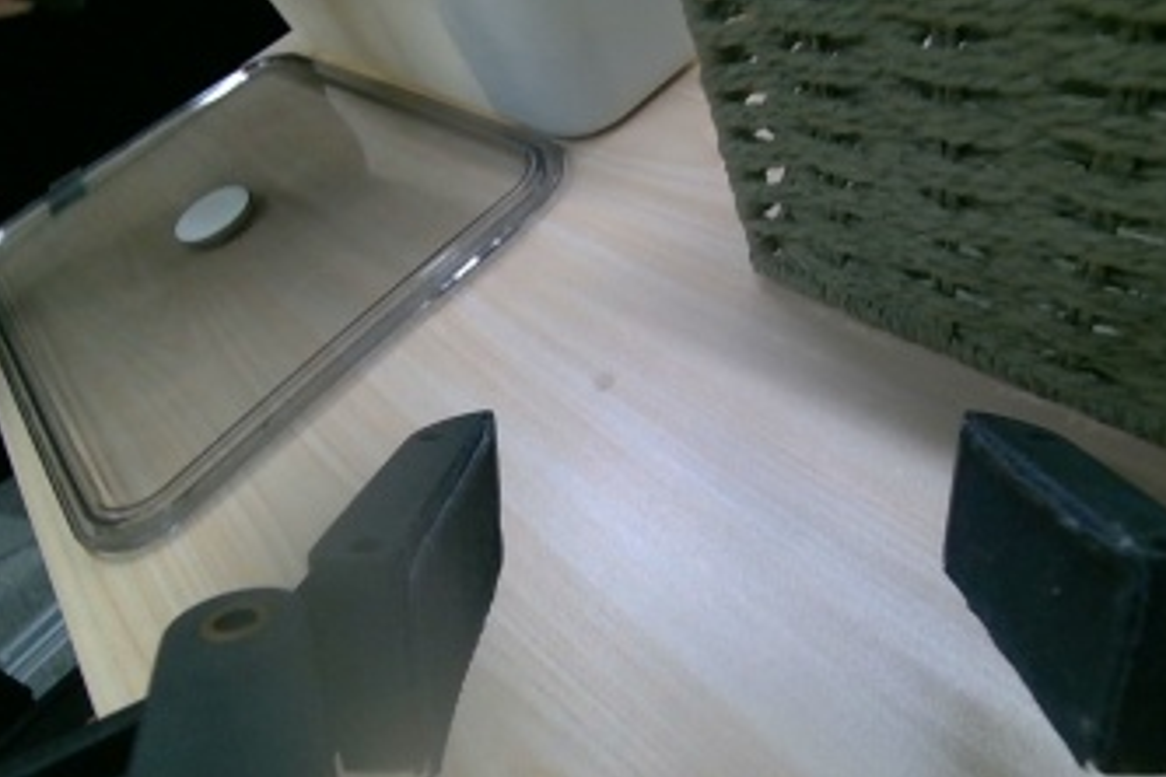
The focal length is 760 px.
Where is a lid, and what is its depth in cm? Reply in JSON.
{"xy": [218, 264], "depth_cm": 31.3}
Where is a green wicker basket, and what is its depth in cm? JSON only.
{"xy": [1073, 180], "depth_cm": 12.3}
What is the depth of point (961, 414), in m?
0.17
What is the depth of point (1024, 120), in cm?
12.1
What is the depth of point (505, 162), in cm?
28.9
